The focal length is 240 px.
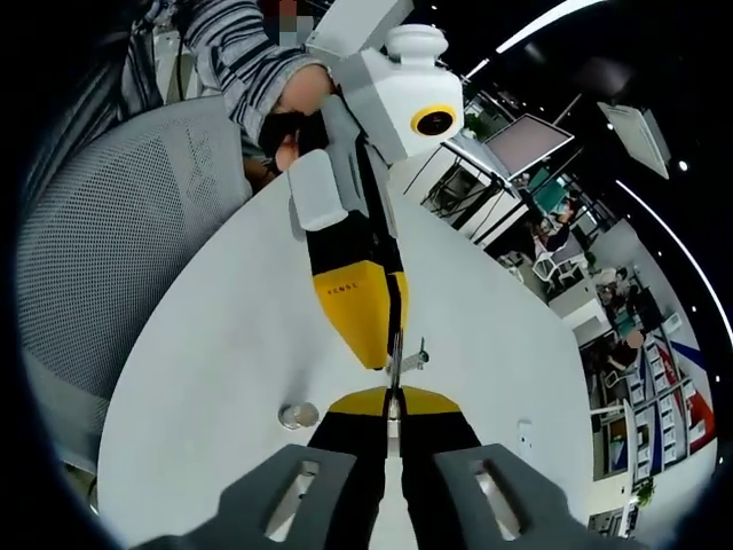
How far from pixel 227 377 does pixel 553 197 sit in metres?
2.010

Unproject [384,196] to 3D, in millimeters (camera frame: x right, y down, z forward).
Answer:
(2, -53, 147)

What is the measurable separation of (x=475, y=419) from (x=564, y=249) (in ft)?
8.572

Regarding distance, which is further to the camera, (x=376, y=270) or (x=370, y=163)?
(x=370, y=163)

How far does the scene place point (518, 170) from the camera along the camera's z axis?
0.510m

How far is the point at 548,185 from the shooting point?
1.406m

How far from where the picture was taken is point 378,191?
139mm

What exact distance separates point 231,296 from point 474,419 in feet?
1.185

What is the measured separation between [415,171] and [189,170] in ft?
6.640

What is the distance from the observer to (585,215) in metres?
3.832

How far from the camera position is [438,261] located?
46.6 centimetres

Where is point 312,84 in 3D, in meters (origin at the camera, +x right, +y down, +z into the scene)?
(-0.038, -0.109, 0.097)

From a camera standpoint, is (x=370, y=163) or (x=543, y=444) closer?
(x=370, y=163)

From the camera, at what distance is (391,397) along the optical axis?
10.4cm

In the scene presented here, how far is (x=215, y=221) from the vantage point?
261 mm

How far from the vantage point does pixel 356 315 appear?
0.096 m

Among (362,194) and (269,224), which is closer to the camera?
(362,194)
